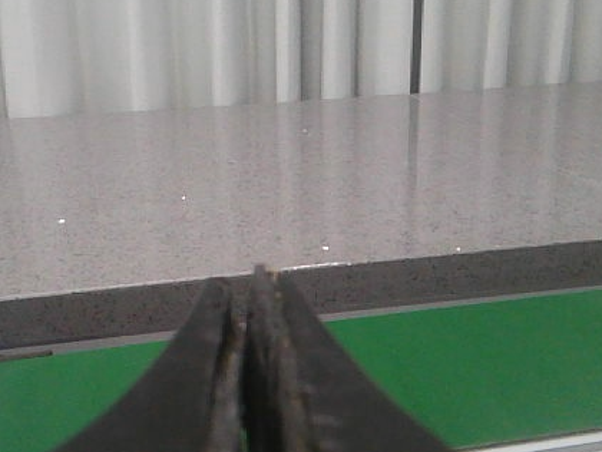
how far away is the surface at (562, 231) from the camera in this shot
A rough figure will do.
Answer: 0.64 m
The surface at (101, 362) is how far from the camera? A rough figure will do.
Answer: 0.49 m
Give me the depth of the surface at (589, 81). A rough figure will do.
Answer: 1.32 m
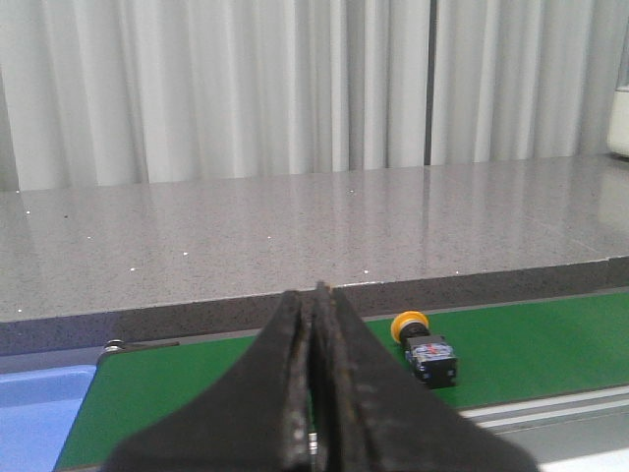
how far away is the surface at (510, 273) from the camera in this shot
A rough figure will do.
Answer: 0.60 m
The surface at (437, 376) is how far from the camera? A rough figure will do.
Answer: 0.42 m
Give me the depth of the surface at (91, 141). A rough figure will do.
Answer: 1.10 m
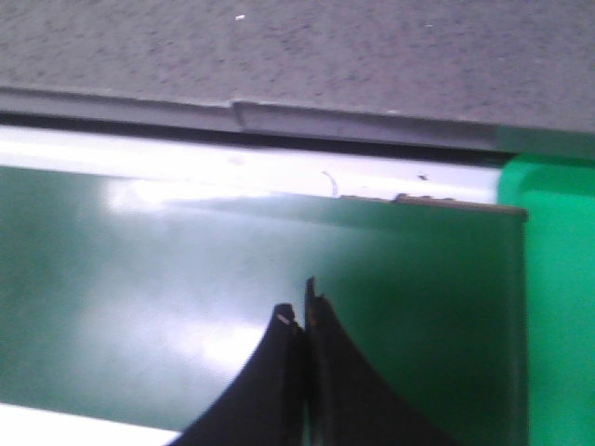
how far away is the surface at (221, 102) from the camera in this shot
A rough figure will do.
Answer: 0.28 m
The surface at (18, 190) is how far from the camera? A rough figure will do.
Answer: 0.29 m
Give me the depth of the surface at (104, 249). A rough figure will do.
Answer: 0.28 m
